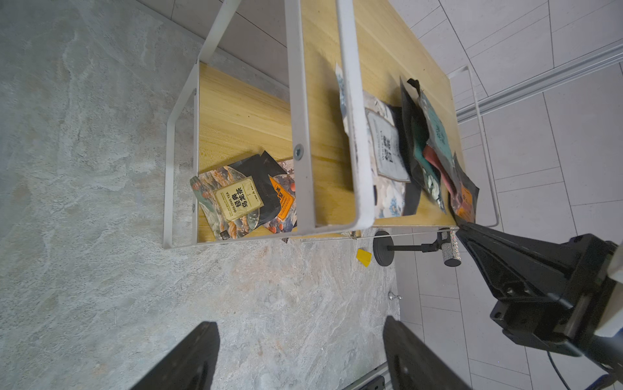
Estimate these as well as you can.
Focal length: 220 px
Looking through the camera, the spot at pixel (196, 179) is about 9.0 in away.
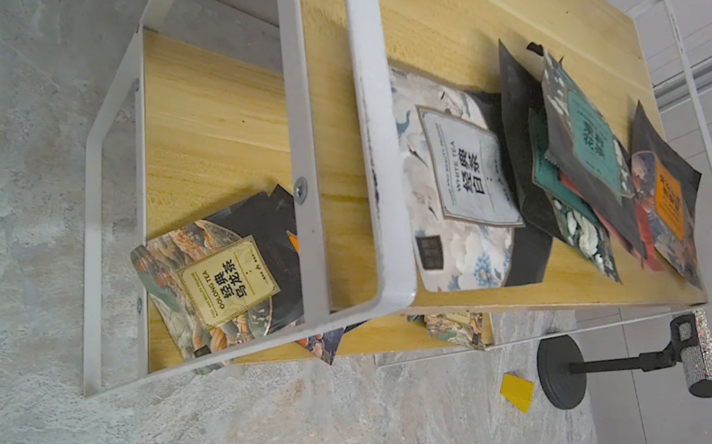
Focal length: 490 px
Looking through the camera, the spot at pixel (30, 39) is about 17.0 in away.
